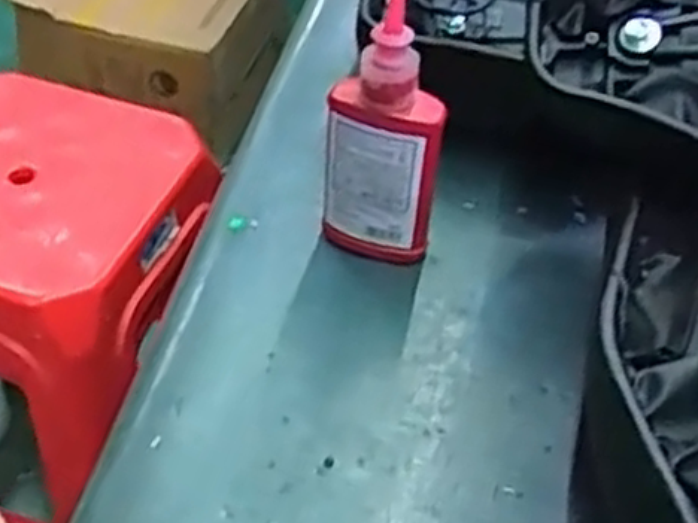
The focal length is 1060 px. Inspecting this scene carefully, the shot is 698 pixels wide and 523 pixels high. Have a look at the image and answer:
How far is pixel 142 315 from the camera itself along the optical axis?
0.911 meters

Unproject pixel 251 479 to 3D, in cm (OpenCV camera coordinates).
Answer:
(-4.1, 9.1, 44.6)

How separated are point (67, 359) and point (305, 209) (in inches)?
14.90

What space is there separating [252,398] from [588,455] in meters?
0.148

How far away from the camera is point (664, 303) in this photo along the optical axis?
482mm

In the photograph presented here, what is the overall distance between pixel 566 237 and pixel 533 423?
0.134m

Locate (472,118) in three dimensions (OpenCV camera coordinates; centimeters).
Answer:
(6.9, -8.0, 60.0)

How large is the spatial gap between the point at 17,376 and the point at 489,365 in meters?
0.532

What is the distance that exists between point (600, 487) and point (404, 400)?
0.097 meters

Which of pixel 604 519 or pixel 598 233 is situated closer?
pixel 604 519

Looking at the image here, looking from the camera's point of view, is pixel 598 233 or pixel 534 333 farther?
pixel 598 233

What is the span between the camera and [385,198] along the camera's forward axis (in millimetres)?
523

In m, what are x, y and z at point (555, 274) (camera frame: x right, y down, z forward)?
(0.106, 0.007, 0.552)

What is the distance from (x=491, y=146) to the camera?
0.602 m

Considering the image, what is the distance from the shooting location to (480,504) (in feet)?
1.465

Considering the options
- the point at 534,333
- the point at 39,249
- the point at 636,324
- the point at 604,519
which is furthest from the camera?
the point at 39,249

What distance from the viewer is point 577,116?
518 millimetres

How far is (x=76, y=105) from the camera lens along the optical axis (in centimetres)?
104.5

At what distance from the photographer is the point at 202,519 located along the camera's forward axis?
0.430 meters

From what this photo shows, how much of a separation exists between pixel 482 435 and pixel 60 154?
64.5 centimetres

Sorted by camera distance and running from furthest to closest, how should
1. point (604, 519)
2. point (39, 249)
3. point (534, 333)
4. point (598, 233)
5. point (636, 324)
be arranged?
point (39, 249) > point (598, 233) > point (534, 333) > point (636, 324) > point (604, 519)

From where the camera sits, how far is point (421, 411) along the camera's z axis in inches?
18.81

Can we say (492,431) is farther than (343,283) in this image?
No
